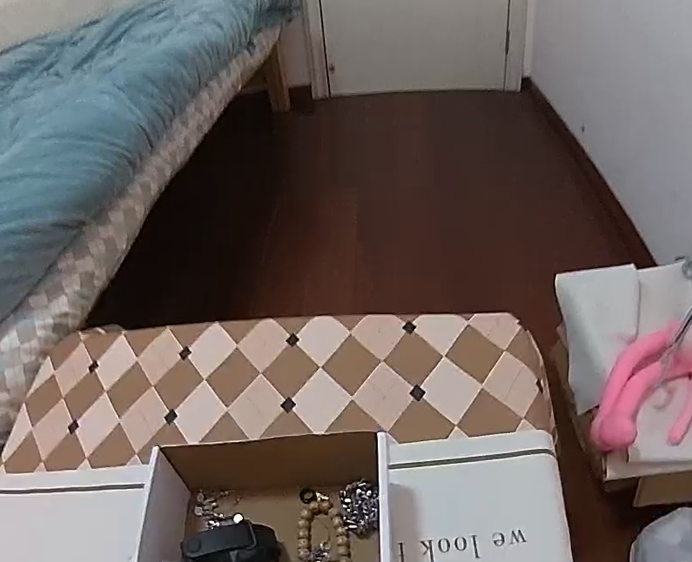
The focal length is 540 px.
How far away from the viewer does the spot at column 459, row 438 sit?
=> 44.4 cm
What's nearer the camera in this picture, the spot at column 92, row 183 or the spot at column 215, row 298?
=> the spot at column 92, row 183
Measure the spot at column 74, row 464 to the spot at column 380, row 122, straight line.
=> 191.9 cm
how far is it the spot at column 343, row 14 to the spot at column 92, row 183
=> 177.6 cm
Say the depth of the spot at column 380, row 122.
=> 215.8 cm
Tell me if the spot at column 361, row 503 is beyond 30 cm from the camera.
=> yes
